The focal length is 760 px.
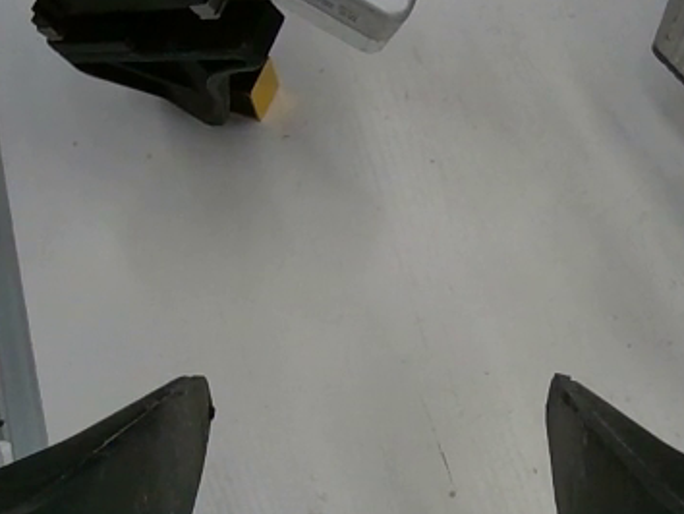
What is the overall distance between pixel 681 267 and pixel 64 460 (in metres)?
0.292

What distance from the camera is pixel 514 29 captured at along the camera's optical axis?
386 mm

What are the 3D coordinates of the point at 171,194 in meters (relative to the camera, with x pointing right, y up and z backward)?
(-0.080, 0.029, -0.367)

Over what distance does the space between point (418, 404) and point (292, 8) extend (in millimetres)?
163

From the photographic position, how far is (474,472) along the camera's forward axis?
0.979 ft

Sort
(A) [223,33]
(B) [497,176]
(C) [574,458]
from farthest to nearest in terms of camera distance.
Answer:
(B) [497,176], (A) [223,33], (C) [574,458]

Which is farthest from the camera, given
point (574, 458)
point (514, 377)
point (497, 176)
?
point (497, 176)

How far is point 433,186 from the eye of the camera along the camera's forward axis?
13.95 inches

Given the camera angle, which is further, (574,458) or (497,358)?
(497,358)

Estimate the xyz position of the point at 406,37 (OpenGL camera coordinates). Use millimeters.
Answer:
(33, 111, -391)

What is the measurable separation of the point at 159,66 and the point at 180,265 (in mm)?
87

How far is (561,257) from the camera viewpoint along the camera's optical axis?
0.333 metres

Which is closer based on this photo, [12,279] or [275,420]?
[275,420]

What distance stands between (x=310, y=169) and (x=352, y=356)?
95 millimetres

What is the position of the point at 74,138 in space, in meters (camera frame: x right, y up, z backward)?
(-0.130, 0.057, -0.386)

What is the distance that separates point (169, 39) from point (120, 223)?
0.115 metres

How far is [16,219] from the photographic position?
1.216 ft

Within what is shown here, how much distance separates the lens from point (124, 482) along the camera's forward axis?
10.8 cm

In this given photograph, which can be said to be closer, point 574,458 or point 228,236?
point 574,458

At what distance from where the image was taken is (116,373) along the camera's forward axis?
0.333 meters

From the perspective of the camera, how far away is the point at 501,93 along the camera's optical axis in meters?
0.372

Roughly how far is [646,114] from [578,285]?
0.096 meters

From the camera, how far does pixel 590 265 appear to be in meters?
0.330
